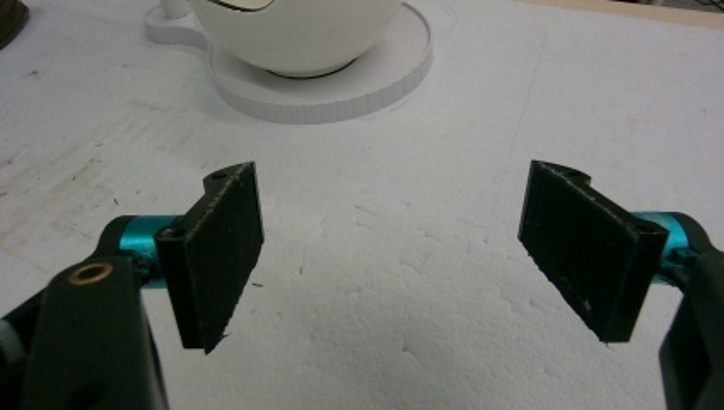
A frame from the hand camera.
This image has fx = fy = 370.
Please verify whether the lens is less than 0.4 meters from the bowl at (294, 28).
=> yes
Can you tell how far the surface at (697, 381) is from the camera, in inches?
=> Close to 2.4 inches.
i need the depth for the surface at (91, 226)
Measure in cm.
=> I'd estimate 19.4 centimeters.
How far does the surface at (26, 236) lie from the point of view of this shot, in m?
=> Its depth is about 0.192 meters.
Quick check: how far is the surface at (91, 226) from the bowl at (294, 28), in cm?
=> Approximately 14.9 centimeters.
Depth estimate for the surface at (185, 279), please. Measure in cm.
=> 7.3 centimeters, roughly.
